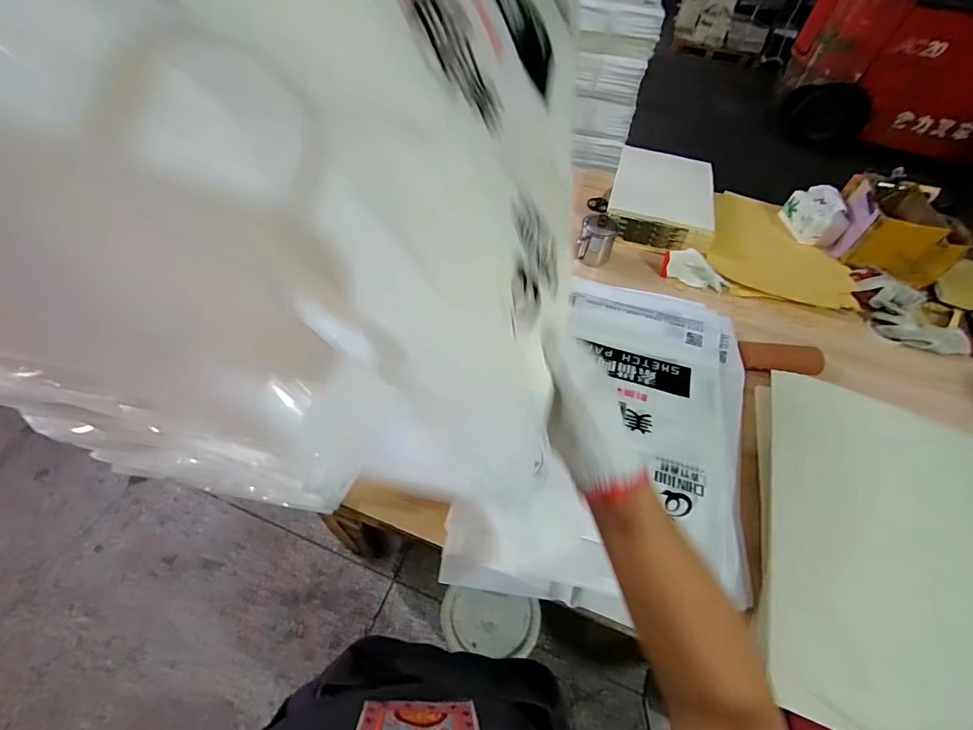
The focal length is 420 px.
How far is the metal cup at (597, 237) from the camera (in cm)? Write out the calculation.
Opposite edges: (597, 213), (597, 267)
Physical size ~ 13.3 cm
Size in the image = 267 - 213 = 54 px
Distance = focal length * physical size / size in the image = 420 * 13.3 / 54 = 103.4 cm
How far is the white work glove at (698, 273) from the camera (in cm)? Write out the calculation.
Opposite edges: (662, 261), (728, 284)
Physical size ~ 16.9 cm
Size in the image = sqrt((728 - 662)**2 + (284 - 261)**2) = 70 px
Distance = focal length * physical size / size in the image = 420 * 16.9 / 70 = 101.4 cm
